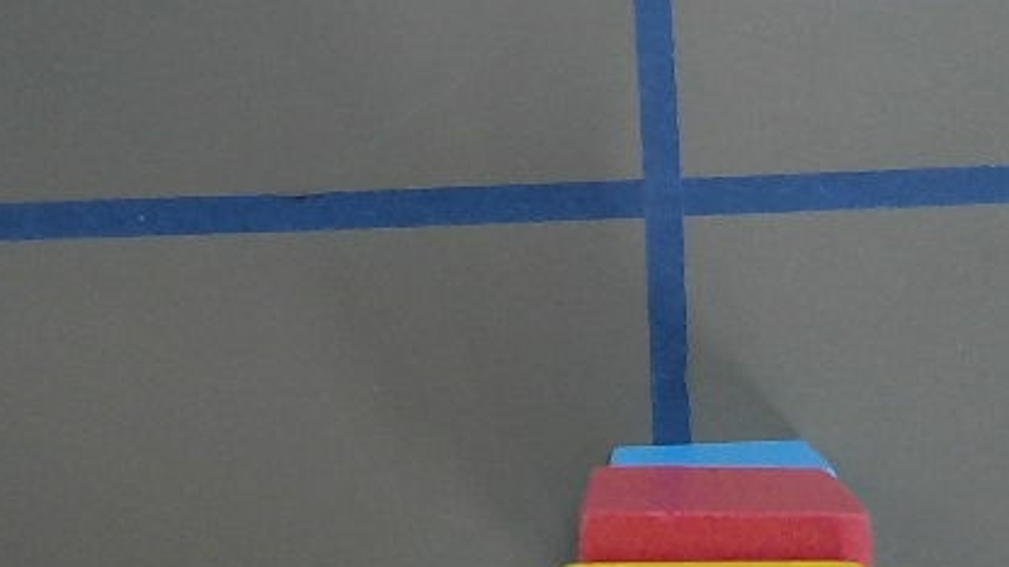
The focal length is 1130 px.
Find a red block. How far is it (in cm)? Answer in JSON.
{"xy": [648, 514], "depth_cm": 20.6}
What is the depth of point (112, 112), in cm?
30.0
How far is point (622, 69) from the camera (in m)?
0.298
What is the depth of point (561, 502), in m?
0.289
